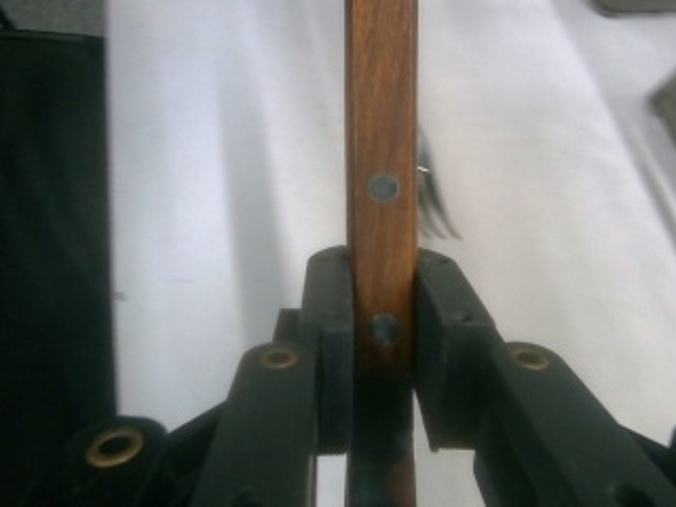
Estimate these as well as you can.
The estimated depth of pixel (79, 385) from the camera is 185 mm.
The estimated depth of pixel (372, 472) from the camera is 84 mm.
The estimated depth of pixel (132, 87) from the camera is 177 mm.
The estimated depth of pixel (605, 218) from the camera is 193 mm.
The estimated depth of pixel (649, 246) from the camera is 191 mm.
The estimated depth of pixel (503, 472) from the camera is 65 mm.
